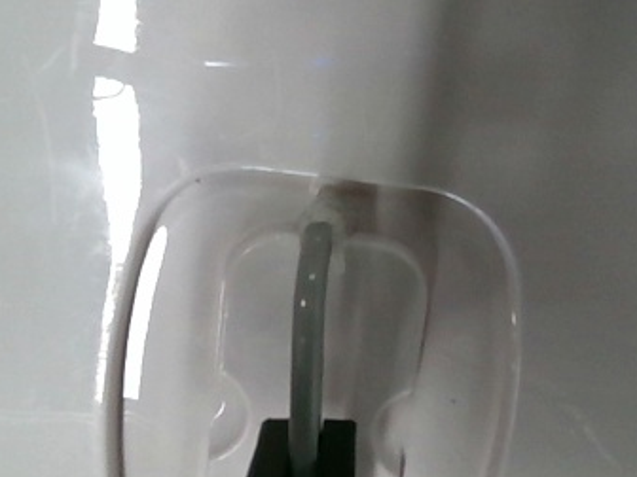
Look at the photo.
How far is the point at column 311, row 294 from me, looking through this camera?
170 millimetres
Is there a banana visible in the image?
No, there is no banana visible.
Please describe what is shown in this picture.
The picture shows a close view of a clear, rounded plastic form against a pale, glossy surface, with a grey-green rod and a black part extending up from the bottom edge.
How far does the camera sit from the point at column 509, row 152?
176 millimetres
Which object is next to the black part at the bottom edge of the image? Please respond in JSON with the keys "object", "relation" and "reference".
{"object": "grey-green rod", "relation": "next to", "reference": "black part"}
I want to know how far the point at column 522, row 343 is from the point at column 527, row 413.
20 millimetres
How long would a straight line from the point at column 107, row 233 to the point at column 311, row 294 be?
53 millimetres
